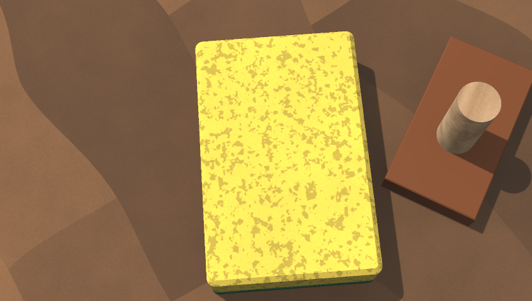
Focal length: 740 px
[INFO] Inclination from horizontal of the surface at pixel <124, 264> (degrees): 0 degrees
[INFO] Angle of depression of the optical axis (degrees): 71 degrees
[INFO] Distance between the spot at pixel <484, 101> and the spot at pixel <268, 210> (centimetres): 9 cm
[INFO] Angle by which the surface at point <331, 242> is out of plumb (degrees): 90 degrees
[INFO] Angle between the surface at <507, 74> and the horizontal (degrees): 0 degrees
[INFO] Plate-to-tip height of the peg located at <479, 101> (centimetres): 4 cm
